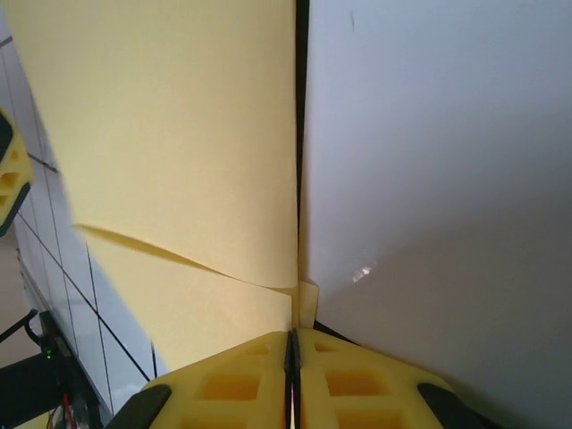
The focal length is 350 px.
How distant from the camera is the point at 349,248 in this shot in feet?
0.257

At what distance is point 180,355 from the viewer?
154mm

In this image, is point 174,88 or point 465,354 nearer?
point 465,354

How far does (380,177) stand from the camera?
0.070 m

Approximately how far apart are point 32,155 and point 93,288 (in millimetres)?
162

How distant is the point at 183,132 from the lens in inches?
4.16

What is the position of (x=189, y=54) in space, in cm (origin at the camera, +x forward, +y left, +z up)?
(9.5, 2.6, 4.5)

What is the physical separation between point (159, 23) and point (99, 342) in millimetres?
258

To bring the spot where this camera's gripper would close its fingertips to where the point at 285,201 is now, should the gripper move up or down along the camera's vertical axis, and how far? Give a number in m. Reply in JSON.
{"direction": "up", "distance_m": 0.038}

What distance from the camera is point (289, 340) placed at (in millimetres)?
84

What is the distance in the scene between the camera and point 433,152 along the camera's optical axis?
6.1 centimetres

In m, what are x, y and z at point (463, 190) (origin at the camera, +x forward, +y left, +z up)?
(0.059, -0.030, 0.005)

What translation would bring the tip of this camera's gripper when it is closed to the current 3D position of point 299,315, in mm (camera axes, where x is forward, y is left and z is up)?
(0, -2, 9)

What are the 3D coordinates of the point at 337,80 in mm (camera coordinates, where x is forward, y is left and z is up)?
(72, -11, 28)

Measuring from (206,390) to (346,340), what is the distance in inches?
1.34

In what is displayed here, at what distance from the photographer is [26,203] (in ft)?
1.374

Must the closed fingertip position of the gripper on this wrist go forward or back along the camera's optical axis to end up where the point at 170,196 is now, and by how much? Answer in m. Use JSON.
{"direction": "forward", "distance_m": 0.027}

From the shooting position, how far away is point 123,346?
23.2 centimetres

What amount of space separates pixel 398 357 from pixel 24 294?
74.8 cm

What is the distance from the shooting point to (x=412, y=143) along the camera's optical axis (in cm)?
6.3

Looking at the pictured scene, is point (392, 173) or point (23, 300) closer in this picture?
point (392, 173)

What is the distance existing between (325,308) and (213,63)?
0.068 meters

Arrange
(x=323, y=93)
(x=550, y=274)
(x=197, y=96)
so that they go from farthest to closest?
(x=197, y=96)
(x=323, y=93)
(x=550, y=274)

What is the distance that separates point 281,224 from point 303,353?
1.19 inches

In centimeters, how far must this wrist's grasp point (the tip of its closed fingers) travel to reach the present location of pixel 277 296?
1.4

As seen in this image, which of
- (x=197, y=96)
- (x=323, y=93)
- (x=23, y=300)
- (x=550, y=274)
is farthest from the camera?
(x=23, y=300)

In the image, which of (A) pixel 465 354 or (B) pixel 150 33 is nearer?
(A) pixel 465 354
